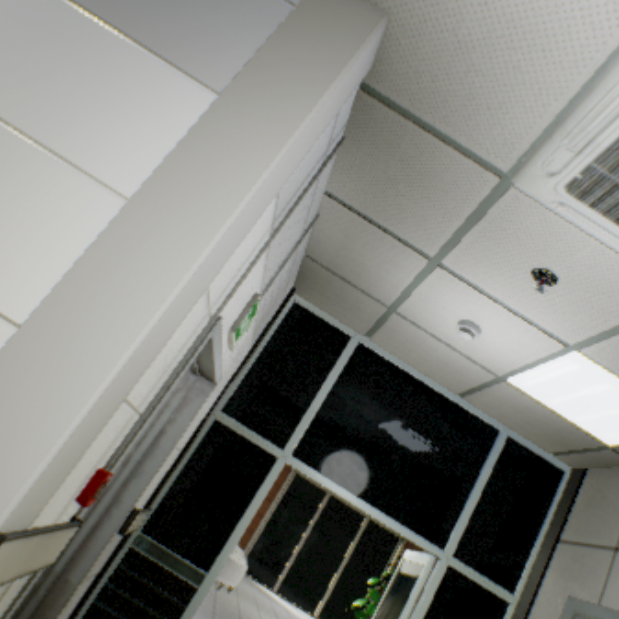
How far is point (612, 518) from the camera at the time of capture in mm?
4316

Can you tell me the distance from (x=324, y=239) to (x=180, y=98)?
2180mm

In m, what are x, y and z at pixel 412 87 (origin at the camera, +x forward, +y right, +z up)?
(2.48, 0.44, 0.94)

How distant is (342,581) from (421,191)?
53.8 feet

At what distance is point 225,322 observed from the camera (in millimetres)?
3070

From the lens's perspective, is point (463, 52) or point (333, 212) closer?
point (463, 52)

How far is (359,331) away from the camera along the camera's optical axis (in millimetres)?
5285

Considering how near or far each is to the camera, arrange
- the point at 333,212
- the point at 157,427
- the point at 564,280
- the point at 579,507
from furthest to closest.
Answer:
1. the point at 579,507
2. the point at 157,427
3. the point at 333,212
4. the point at 564,280

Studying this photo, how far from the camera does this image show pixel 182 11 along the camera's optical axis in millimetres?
2145

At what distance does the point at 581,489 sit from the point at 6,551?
4.66 metres

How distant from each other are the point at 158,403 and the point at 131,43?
1444 millimetres

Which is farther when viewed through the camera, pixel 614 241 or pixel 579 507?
pixel 579 507

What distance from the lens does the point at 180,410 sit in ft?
13.3

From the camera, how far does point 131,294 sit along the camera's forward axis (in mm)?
1790

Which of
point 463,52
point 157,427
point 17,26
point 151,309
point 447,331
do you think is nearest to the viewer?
point 151,309

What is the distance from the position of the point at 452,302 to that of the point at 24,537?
2.84 metres

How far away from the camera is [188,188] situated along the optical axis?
6.29ft

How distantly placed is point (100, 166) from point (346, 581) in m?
17.4

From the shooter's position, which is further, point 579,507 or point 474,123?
point 579,507

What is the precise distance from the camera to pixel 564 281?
3.00m

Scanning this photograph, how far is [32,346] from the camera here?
171 centimetres

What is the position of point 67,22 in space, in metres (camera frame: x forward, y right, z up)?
(2.07, -0.82, 0.98)

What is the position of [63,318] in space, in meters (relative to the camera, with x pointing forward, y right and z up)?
(1.74, -0.70, -0.03)
